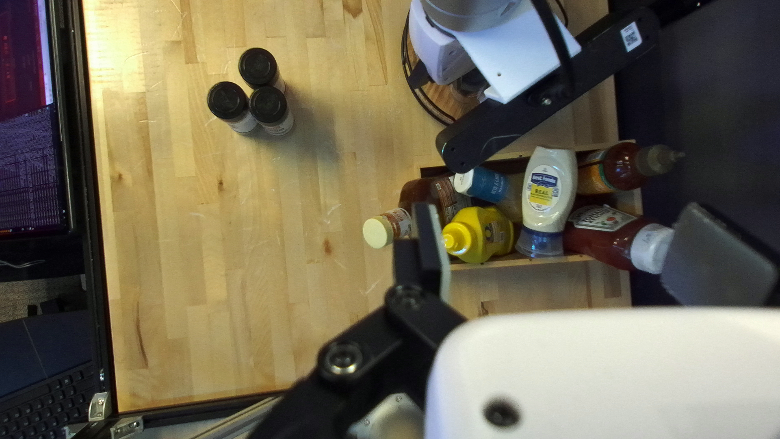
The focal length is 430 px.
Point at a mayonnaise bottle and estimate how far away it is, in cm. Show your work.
Position in the image: (551, 171)
Endpoints: (541, 256), (554, 147)
Span in the image = √((554 − 541)² + (256 − 147)²) = 110 px
Physical span ≈ 13.5 cm
Distance from the camera = focal length × physical span ÷ span in the image = 430 × 13.5 ÷ 110 = 52.8 cm
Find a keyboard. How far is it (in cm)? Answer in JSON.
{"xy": [44, 407], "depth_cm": 74.6}
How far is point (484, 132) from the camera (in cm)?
32.4
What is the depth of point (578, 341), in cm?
8.4
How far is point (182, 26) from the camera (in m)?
0.597
